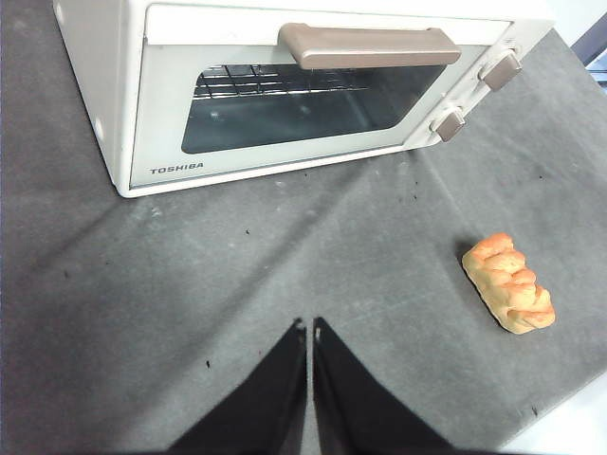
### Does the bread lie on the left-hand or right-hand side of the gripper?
right

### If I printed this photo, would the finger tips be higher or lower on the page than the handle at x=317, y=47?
lower

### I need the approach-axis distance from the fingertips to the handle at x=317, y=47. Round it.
6in

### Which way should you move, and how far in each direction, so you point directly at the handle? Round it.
right 0in; up 3in

